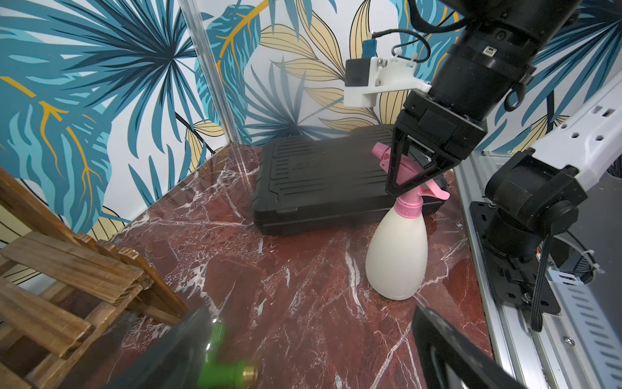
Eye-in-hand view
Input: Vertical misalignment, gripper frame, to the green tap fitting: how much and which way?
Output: 0.205 metres down.
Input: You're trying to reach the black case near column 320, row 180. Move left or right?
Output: Right.
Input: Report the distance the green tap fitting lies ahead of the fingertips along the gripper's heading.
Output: About 0.074 metres.
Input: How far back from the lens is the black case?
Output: About 0.435 metres.
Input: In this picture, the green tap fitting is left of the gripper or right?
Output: Left.
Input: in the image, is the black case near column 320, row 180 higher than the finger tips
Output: Yes.
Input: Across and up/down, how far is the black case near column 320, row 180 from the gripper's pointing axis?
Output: 0.020 metres right, then 0.087 metres down.
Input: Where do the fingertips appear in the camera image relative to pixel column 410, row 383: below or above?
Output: Above.
